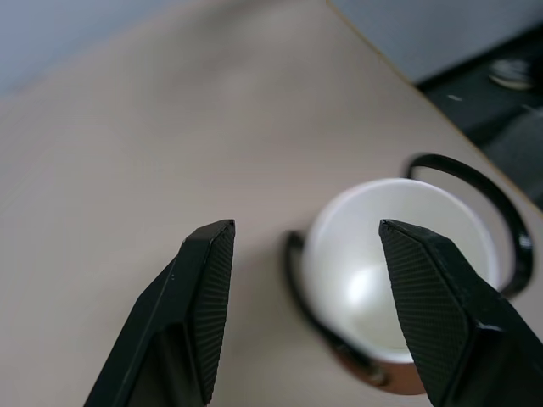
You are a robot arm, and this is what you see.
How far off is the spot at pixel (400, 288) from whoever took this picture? I'd estimate 9.2 centimeters.
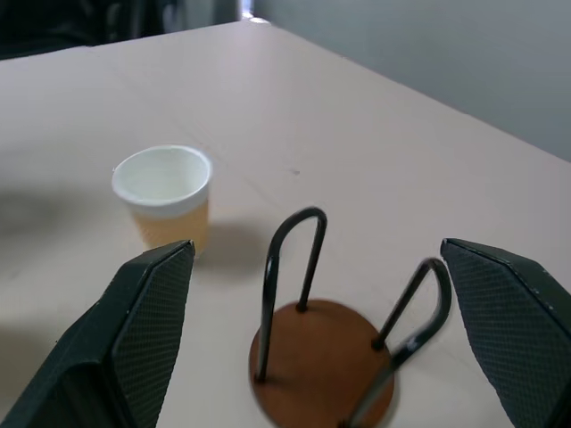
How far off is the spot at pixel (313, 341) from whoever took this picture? I'd estimate 26.5 centimeters.
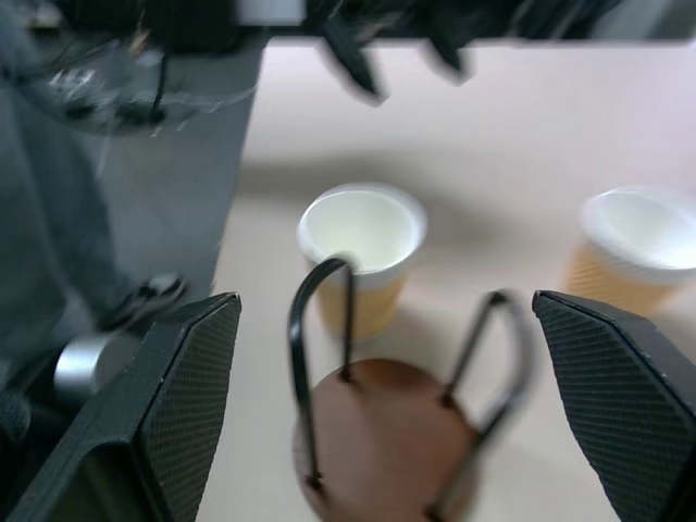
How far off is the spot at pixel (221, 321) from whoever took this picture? I'd estimate 8.9 centimeters.
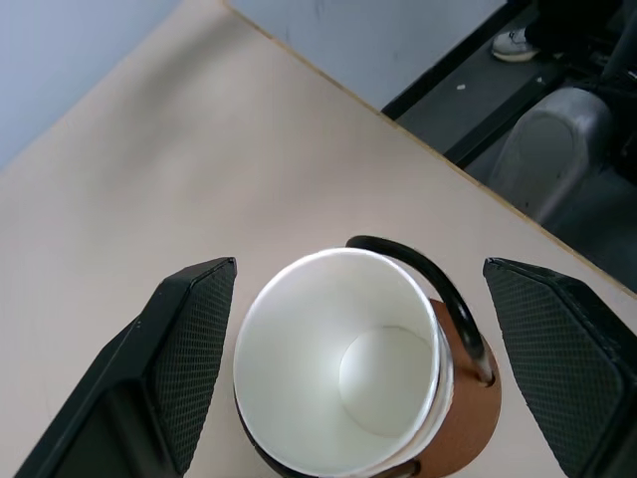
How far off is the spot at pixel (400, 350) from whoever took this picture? I'd estimate 20.8 centimeters.
